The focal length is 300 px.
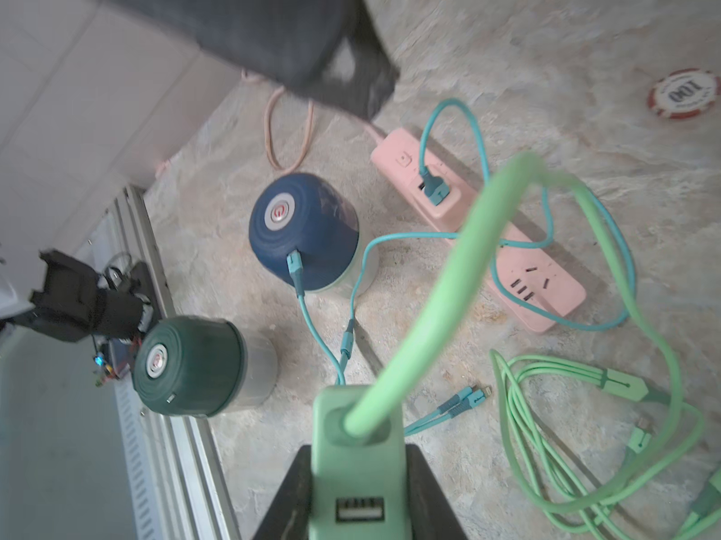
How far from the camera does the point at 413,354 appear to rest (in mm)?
55

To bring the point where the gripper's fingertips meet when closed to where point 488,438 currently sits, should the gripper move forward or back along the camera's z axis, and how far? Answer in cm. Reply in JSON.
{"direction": "forward", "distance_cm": 14.2}

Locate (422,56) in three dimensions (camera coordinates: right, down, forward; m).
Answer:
(0.076, -0.247, 0.390)

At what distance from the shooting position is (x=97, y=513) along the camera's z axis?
0.389 metres

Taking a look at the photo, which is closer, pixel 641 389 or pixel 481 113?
pixel 641 389

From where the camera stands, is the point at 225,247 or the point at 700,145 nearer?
the point at 700,145

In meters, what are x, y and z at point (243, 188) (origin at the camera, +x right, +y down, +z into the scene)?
(-0.181, -0.116, 0.470)

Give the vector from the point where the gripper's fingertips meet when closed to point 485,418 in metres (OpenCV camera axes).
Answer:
(0.101, 0.056, 0.147)

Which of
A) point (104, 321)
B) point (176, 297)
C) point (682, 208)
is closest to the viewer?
point (682, 208)

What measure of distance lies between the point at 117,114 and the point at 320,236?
0.581 m

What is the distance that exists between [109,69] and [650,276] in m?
0.767

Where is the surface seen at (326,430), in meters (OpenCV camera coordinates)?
(-0.008, 0.036, 0.071)

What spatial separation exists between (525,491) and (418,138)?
325 millimetres

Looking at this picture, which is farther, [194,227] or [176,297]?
[194,227]

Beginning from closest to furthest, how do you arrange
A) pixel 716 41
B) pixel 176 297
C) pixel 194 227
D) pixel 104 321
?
pixel 716 41 < pixel 104 321 < pixel 176 297 < pixel 194 227

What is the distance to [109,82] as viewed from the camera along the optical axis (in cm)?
53.0

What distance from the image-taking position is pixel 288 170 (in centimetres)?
42.7

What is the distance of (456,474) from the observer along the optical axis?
0.235 meters

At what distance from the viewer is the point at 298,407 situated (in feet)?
1.024

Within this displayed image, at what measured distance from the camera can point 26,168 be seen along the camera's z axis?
1.784 feet

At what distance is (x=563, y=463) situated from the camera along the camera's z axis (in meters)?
0.206

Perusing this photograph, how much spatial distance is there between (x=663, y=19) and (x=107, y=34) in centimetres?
71.0

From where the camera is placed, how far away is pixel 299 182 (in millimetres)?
244

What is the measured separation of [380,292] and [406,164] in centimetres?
12.3

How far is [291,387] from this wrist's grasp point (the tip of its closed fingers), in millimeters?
251

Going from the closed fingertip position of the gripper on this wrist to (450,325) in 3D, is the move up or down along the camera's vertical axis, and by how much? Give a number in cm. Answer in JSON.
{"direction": "up", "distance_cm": 4.7}

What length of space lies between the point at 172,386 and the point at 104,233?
559mm
